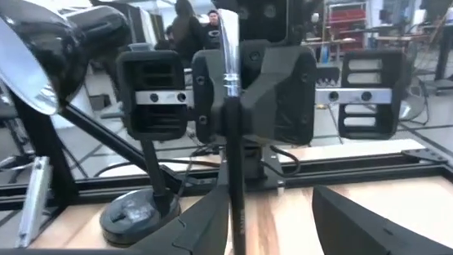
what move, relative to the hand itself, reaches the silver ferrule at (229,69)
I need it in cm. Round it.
2 left, 5 up and 2 forward
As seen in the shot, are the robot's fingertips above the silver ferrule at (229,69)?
no
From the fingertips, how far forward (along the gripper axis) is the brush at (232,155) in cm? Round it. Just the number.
1
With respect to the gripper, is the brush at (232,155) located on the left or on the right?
left
